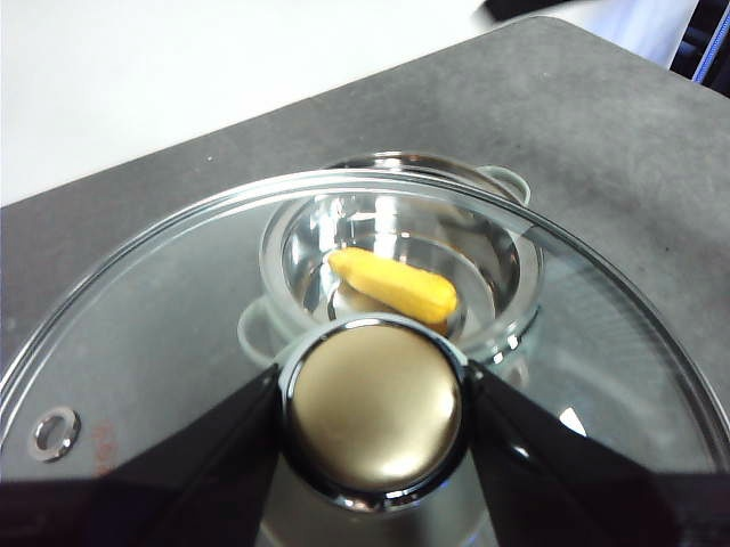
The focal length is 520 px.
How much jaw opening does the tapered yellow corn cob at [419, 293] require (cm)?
4.1
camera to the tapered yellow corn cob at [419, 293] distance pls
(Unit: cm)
45.1
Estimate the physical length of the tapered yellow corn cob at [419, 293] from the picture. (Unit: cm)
12.7
